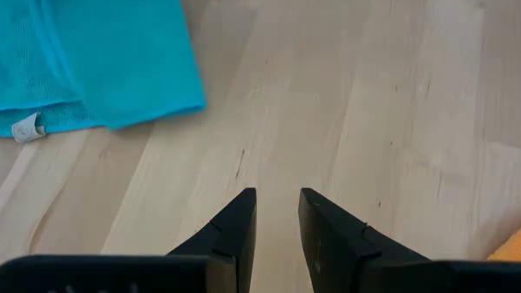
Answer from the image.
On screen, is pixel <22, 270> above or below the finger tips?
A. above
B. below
B
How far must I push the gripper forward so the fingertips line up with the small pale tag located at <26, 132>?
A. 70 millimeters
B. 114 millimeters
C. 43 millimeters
B
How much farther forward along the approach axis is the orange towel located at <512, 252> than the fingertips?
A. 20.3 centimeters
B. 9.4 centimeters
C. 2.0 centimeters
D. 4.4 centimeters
D
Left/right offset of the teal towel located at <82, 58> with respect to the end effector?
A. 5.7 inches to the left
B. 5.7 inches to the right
A
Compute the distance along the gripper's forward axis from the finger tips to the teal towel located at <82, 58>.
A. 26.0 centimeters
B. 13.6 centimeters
B
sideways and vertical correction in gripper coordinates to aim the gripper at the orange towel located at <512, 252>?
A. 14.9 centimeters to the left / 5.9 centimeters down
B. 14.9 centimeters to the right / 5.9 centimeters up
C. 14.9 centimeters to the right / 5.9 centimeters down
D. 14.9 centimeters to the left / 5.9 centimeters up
C
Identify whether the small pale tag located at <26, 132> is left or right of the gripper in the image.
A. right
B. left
B
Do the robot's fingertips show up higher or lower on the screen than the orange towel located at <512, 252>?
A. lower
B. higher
B
